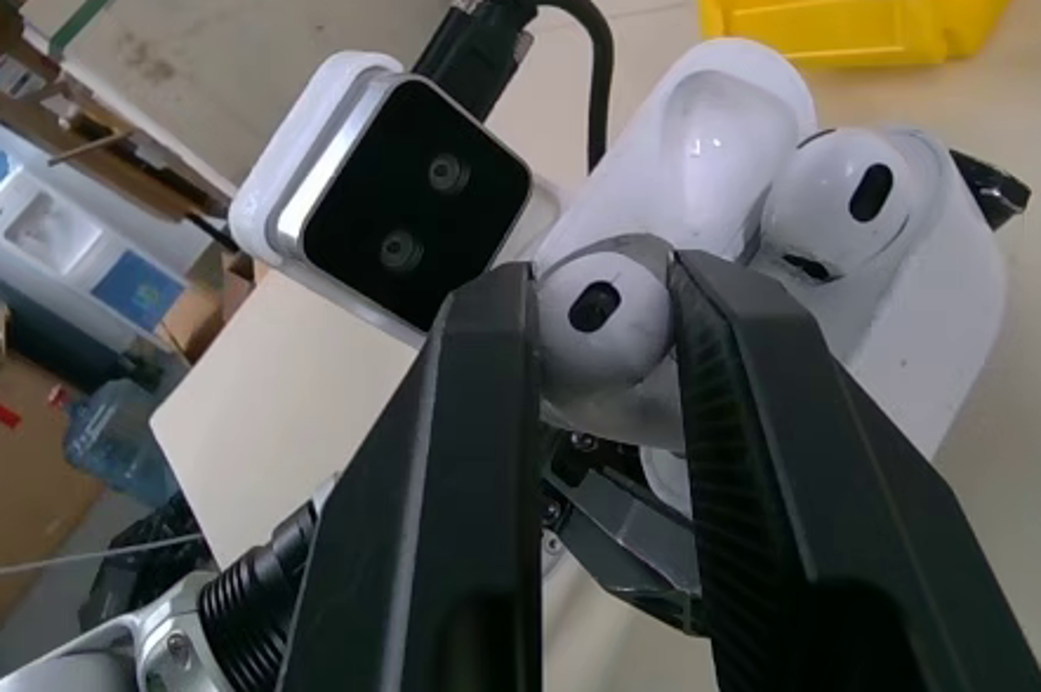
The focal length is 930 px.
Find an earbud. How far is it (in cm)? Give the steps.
Pixel: (839, 203)
Endpoints: (791, 158), (881, 248)
Size in pixels = √((881 − 791)² + (248 − 158)²) = 127 px
True size ≈ 1.9 cm
Distance = focal length × true size ÷ size in pixels = 930 × 1.9 ÷ 127 = 13.9 cm
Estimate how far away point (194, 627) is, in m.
0.246
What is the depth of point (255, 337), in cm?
66.9
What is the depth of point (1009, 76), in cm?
31.0
